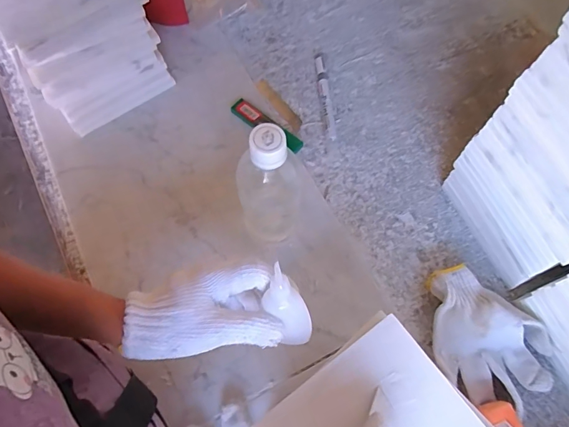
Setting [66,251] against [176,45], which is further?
[176,45]

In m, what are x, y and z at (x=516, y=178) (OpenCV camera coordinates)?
(0.231, -0.035, 0.408)

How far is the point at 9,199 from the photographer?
1.456 meters

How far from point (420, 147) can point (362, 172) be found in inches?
3.59

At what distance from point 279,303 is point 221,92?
37.8 centimetres

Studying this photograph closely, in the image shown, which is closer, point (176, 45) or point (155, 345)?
point (155, 345)

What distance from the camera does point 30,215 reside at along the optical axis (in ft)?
4.784

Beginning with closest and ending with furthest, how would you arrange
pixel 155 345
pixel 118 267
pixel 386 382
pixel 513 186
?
pixel 155 345, pixel 386 382, pixel 513 186, pixel 118 267

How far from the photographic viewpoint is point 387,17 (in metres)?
0.655

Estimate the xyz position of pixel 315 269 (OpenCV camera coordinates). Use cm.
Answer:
(3.7, 6.8, 49.2)

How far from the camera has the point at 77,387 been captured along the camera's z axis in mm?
317

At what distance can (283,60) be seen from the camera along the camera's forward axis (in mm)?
629

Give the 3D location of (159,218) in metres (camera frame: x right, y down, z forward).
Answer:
(-0.160, 0.006, 0.523)

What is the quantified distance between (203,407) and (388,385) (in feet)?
0.695

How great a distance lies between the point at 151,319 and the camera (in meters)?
0.311

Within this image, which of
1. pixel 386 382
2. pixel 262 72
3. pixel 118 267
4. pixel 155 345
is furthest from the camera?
pixel 262 72

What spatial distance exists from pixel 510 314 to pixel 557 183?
168 mm

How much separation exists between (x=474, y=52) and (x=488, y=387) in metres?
0.484

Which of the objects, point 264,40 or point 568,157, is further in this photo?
point 264,40

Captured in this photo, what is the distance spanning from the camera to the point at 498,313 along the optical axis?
0.448 meters

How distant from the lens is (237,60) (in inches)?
24.68

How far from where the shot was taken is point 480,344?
0.451 m

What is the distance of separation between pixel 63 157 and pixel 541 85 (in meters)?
0.558
